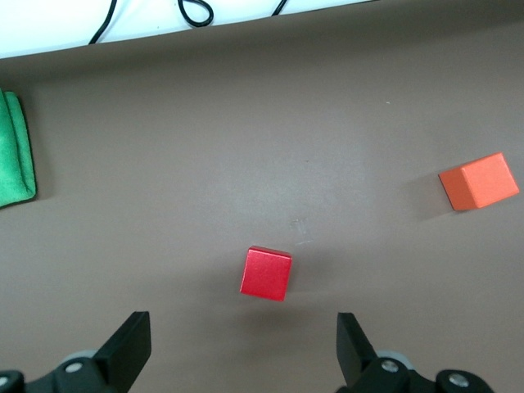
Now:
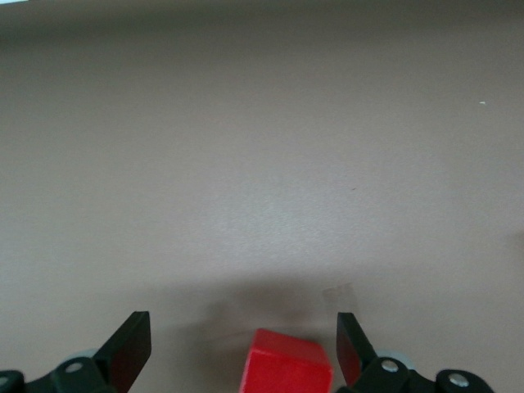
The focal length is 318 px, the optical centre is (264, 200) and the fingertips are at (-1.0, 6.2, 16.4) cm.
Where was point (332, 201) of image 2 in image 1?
[294, 169]
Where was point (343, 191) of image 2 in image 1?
[301, 162]
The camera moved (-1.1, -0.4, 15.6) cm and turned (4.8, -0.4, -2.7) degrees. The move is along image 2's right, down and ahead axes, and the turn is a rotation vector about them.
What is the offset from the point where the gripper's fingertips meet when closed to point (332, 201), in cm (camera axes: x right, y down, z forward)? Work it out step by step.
Match in image 1: (294, 169)
Lens distortion: small
Corrected for the turn = (294, 169) rotated by (-4.8, 0.4, 2.7) degrees = (297, 197)
Disparity in x = 297 - 332 = -35 px
Pixels from centre = 297 - 264 = 33 px
Depth = (focal length * move right - pixels from centre * move ahead) / disparity = (318 * (-1.1) - 33 * 15.6) / (-35) = (-349.8 - 514.8) / (-35) = -864.6 / (-35) = 24.7 cm
Right of the camera = (x - centre x) * depth / focal length = (332 - 264) * 24.7 / 318 = 5.3 cm
Down from the camera = (y - centre y) * depth / focal length = (201 - 200) * 24.7 / 318 = 0.1 cm
Offset = (right, down, depth) - fingertips = (5.3, 0.1, 24.7) - (-1.0, 6.2, 16.4) = (6.3, -6.1, 8.3) cm
Is that point where the fingertips would close? no
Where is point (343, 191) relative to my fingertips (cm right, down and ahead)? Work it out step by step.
Match in image 1: (301, 162)
Lens distortion: small
Corrected for the turn = (301, 162) rotated by (-4.8, 0.4, 2.7) degrees = (304, 191)
Disparity in x = 304 - 343 = -39 px
Pixels from centre = 304 - 264 = 40 px
Depth = (focal length * move right - pixels from centre * move ahead) / disparity = (318 * (-1.1) - 40 * 15.6) / (-39) = (-349.8 - 624) / (-39) = -973.8 / (-39) = 25.0 cm
Right of the camera = (x - centre x) * depth / focal length = (343 - 264) * 25.0 / 318 = 6.2 cm
Down from the camera = (y - centre y) * depth / focal length = (191 - 200) * 25.0 / 318 = -0.7 cm
Offset = (right, down, depth) - fingertips = (6.2, -0.7, 25.0) - (-1.0, 6.2, 16.4) = (7.2, -6.9, 8.6) cm
Is that point where the fingertips would close? no
